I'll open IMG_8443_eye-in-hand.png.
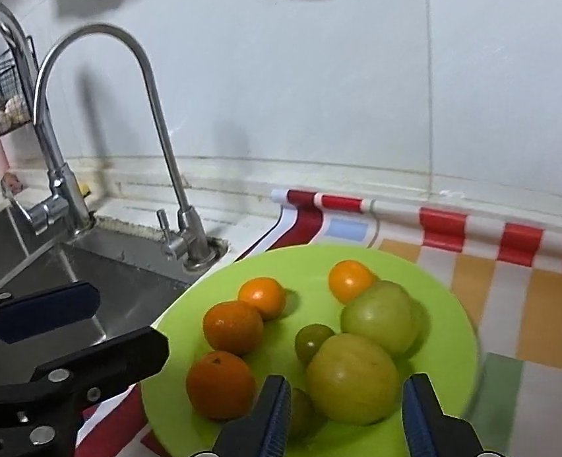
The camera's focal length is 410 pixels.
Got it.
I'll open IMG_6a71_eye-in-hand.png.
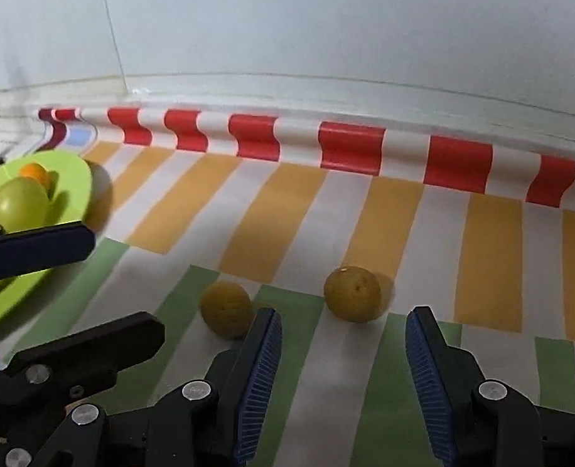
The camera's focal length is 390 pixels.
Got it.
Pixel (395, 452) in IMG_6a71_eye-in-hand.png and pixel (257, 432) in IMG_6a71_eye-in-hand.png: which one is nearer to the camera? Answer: pixel (257, 432) in IMG_6a71_eye-in-hand.png
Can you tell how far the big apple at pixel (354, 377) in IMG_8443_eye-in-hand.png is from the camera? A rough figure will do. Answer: around 0.19 m
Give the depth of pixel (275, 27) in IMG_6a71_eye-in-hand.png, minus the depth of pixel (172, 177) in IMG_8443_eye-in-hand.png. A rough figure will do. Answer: -0.14 m
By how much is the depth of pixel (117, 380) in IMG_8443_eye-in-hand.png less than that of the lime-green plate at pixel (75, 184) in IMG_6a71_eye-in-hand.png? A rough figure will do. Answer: 0.16 m
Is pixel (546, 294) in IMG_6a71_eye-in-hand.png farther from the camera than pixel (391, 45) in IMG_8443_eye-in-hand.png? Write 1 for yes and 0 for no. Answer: 0
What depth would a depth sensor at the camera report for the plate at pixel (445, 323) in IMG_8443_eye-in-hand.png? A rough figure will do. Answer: around 0.25 m
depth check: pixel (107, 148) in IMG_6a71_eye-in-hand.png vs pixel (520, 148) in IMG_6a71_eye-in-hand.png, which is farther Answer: pixel (107, 148) in IMG_6a71_eye-in-hand.png
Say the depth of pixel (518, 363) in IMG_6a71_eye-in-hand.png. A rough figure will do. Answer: around 0.15 m
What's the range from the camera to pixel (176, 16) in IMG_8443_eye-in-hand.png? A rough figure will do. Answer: around 0.40 m
